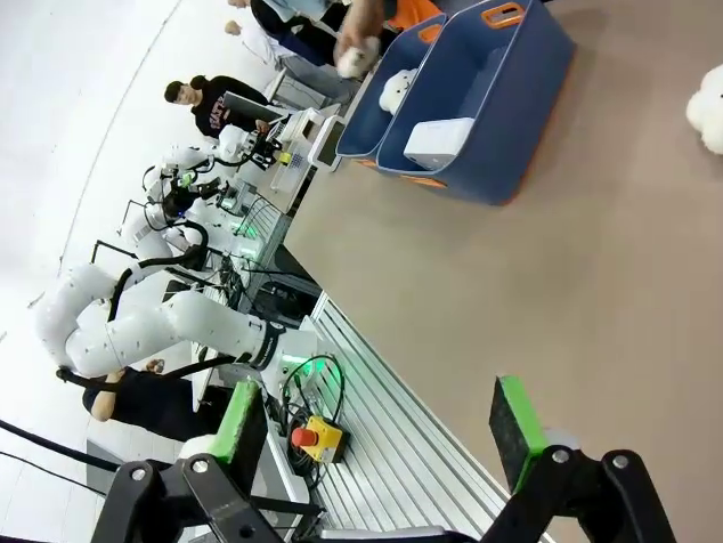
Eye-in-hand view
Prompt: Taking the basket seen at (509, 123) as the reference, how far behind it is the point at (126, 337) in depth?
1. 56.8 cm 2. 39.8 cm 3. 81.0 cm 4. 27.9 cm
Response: 2

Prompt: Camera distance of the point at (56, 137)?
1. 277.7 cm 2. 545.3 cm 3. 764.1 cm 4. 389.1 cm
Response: 4

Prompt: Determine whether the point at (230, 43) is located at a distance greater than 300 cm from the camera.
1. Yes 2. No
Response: 1

